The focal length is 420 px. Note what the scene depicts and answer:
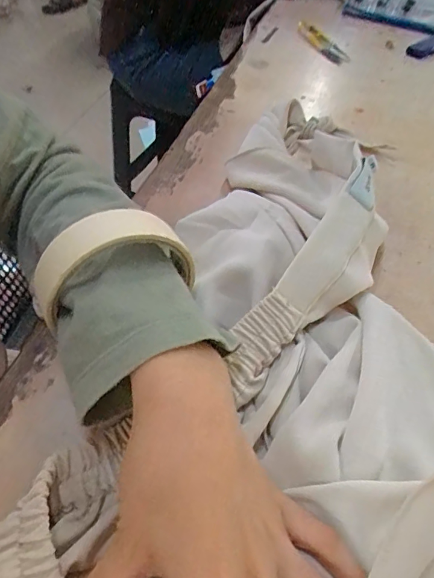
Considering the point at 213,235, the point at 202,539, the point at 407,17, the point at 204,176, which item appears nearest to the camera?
the point at 202,539

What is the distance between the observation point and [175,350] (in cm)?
18.4

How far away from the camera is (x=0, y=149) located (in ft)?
0.864

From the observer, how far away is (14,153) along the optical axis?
0.887ft

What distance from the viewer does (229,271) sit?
0.859 ft

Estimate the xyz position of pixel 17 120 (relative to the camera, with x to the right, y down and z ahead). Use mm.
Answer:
(-130, -110, 274)

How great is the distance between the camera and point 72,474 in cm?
20.6

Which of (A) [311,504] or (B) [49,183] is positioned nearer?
(A) [311,504]

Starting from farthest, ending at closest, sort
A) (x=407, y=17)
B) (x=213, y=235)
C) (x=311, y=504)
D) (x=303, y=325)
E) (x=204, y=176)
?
(x=407, y=17), (x=204, y=176), (x=213, y=235), (x=303, y=325), (x=311, y=504)

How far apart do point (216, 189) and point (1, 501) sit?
0.868ft

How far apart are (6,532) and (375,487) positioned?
0.170 metres

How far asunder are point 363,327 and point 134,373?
144 millimetres

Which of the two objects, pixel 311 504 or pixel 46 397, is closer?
pixel 311 504

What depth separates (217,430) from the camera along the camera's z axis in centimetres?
17.6

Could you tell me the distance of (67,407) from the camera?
243mm

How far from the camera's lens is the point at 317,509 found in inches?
7.91

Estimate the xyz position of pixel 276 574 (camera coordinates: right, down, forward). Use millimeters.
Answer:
(25, 119, 175)

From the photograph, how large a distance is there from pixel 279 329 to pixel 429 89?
1.187 ft

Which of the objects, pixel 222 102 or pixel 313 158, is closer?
pixel 313 158

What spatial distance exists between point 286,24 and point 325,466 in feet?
1.949

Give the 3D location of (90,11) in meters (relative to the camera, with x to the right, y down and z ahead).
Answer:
(-0.596, -1.306, 1.972)

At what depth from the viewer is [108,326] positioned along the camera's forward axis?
0.630ft

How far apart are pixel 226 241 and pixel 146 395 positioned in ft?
0.447
